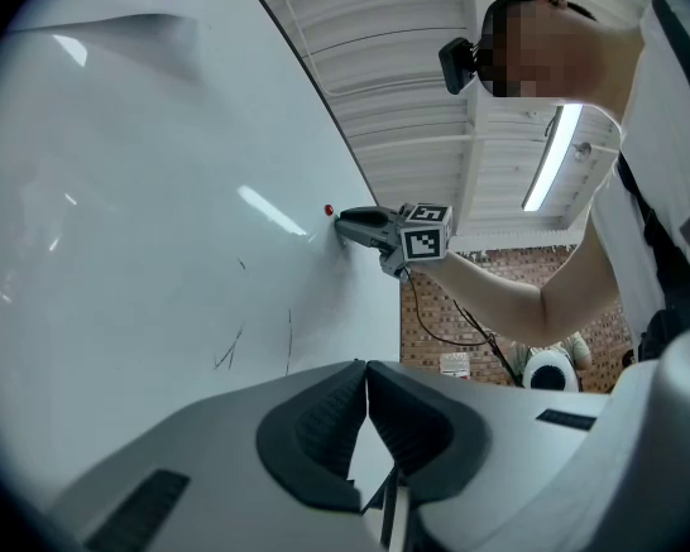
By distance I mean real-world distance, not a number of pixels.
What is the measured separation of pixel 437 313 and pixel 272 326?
208.0 cm

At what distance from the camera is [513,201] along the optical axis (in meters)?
1.756

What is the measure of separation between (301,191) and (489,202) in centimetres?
258.7

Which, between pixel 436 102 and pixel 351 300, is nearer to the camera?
pixel 351 300

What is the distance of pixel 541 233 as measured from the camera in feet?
5.696

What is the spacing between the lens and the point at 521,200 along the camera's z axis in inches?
66.93

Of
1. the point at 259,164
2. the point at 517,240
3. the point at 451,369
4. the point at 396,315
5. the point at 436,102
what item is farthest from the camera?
the point at 517,240

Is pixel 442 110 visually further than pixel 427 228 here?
Yes

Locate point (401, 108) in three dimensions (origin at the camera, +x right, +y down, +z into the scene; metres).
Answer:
(0.440, -1.415, 1.204)

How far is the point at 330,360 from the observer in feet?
1.060

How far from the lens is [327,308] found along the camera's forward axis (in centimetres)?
33.4

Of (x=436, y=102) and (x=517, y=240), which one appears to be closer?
(x=436, y=102)

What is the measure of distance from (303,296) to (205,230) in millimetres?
159

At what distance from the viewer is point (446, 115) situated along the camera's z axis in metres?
1.167

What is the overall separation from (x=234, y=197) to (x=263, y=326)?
14.8 centimetres

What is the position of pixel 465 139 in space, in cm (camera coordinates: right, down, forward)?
(95.8, -110.6, 112.7)

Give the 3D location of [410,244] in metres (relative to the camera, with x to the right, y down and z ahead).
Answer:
(0.097, -0.047, 0.271)

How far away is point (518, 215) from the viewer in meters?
1.921

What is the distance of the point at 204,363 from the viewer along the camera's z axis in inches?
5.80

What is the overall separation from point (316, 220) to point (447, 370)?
181.1 cm

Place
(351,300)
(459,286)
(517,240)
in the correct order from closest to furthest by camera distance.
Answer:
(459,286), (351,300), (517,240)

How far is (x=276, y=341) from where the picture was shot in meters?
0.227

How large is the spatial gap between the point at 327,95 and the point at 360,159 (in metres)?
0.709
